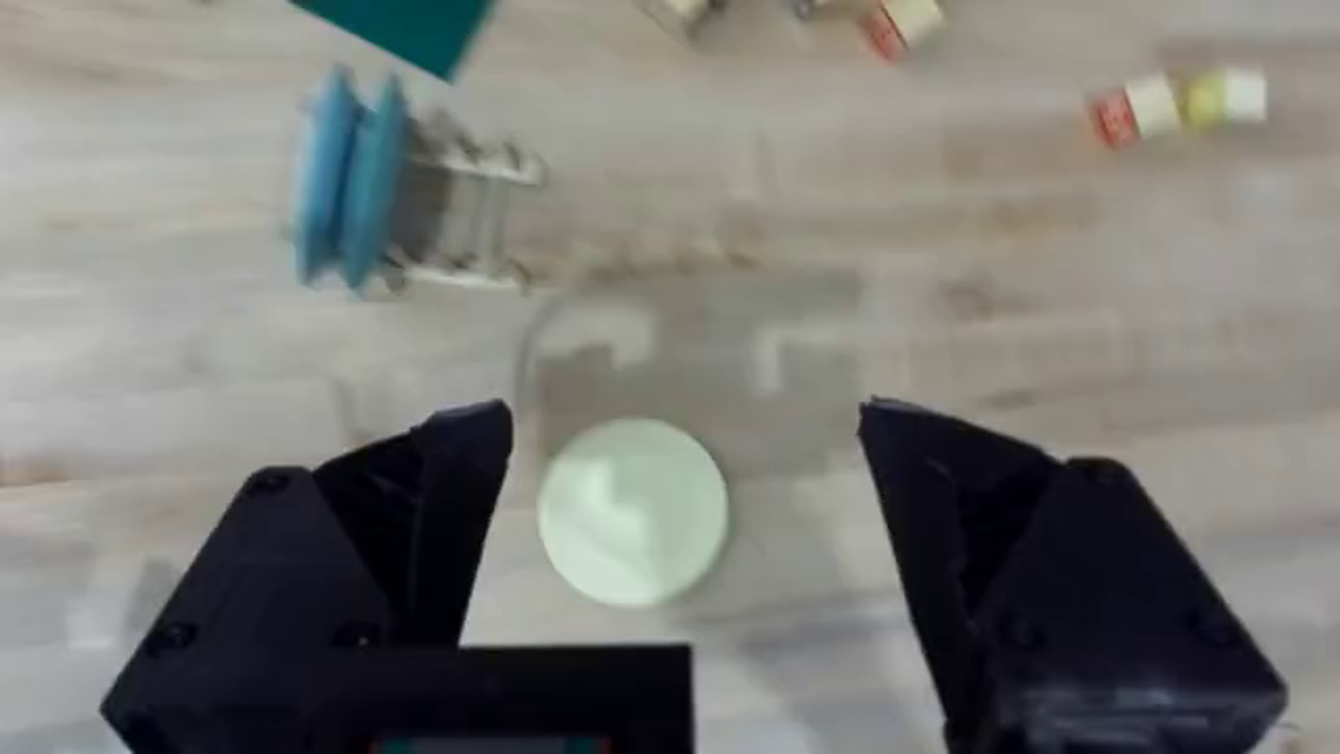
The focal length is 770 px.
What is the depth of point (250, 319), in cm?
44.7
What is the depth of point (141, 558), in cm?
43.9
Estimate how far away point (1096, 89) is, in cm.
51.8
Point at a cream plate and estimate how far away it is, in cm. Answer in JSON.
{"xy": [633, 514], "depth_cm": 47.0}
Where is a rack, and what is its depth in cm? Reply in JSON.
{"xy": [463, 210], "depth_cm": 46.2}
